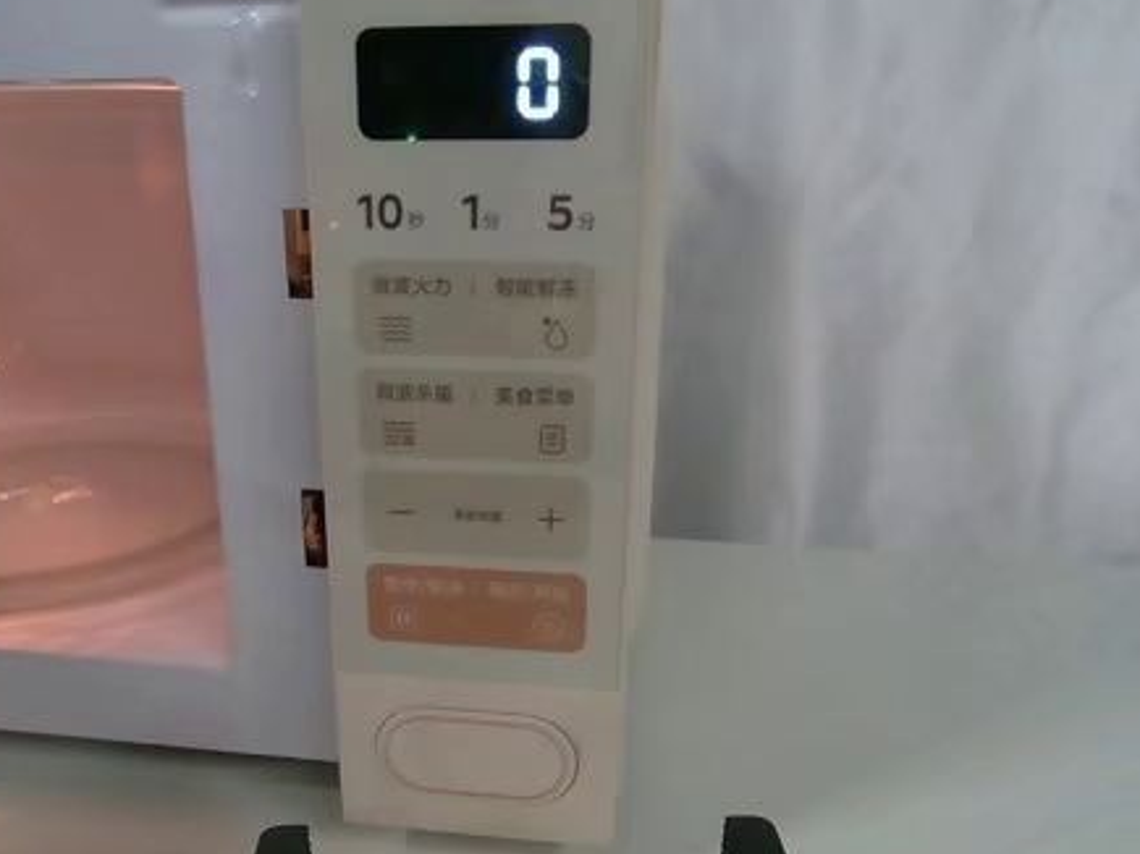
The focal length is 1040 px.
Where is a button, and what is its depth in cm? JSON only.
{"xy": [475, 758], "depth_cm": 29.2}
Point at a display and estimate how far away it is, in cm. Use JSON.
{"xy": [470, 85], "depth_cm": 23.0}
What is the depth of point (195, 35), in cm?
23.6
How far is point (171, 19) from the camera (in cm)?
23.5
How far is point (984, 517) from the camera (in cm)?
60.1
